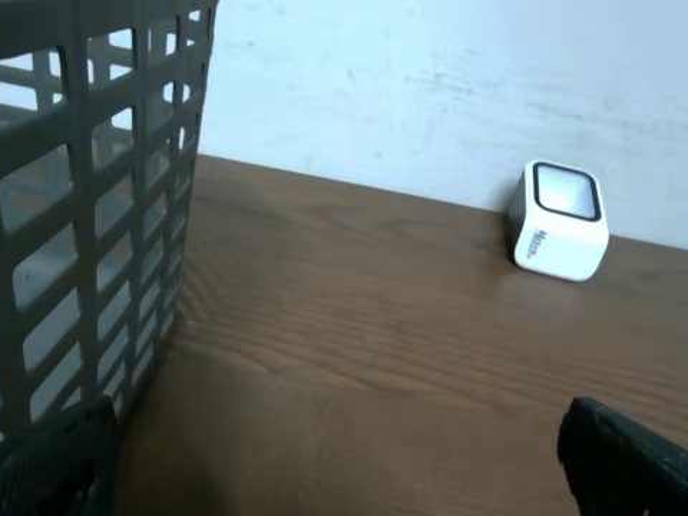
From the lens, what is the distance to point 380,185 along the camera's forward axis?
613 millimetres

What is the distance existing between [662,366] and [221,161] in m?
0.516

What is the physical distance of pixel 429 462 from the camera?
27.8 cm

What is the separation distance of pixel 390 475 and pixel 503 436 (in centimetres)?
8.9

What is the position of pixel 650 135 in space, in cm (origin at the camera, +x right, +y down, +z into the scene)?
(37.1, -14.9, 56.7)

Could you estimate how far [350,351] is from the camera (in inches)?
13.58

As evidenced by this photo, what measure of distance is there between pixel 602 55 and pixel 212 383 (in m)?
0.533

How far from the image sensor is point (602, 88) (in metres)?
0.539

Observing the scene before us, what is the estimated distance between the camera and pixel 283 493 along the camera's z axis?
244 millimetres

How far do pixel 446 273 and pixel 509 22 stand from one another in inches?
11.29

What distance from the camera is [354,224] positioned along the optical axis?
20.14 inches

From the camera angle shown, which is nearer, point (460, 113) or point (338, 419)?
point (338, 419)

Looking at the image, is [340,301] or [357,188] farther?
[357,188]

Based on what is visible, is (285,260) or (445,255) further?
(445,255)

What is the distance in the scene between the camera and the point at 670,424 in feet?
1.144

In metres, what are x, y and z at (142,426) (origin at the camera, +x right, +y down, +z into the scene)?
(-0.114, 0.095, 0.259)

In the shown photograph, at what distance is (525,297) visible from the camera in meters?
0.456
